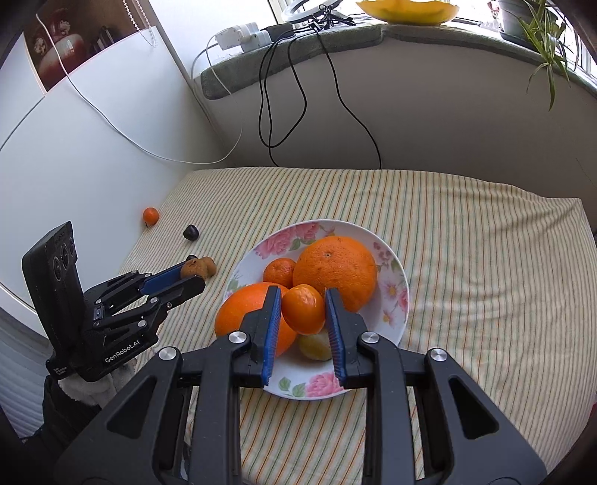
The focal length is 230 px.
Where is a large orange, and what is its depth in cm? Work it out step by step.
Pixel: (336, 261)
Endpoints: (302, 252), (375, 286)
Apparent span = √((375 - 302)² + (286 - 252)²) = 81 px
True span ≈ 6.7 cm
Distance from the camera = focal length × true span / apparent span = 230 × 6.7 / 81 = 19.0 cm
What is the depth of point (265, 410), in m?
0.169
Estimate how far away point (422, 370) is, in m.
0.063
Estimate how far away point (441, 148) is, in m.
0.364
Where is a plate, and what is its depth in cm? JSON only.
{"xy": [297, 378], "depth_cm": 16.6}
